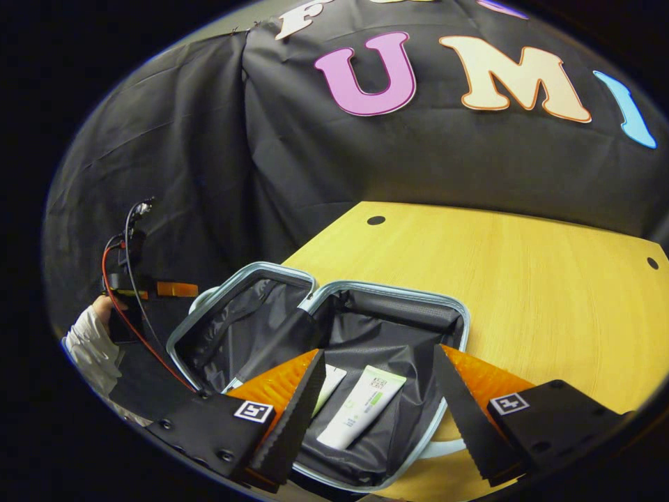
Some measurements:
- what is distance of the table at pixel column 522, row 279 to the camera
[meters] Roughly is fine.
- 0.33 m.
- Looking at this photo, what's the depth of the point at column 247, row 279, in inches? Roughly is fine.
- 20 in.
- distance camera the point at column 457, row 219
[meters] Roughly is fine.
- 0.57 m.
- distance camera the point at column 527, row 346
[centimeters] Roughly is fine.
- 22 cm.
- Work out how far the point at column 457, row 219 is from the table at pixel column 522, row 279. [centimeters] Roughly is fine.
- 30 cm.
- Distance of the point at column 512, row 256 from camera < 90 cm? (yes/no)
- Yes.
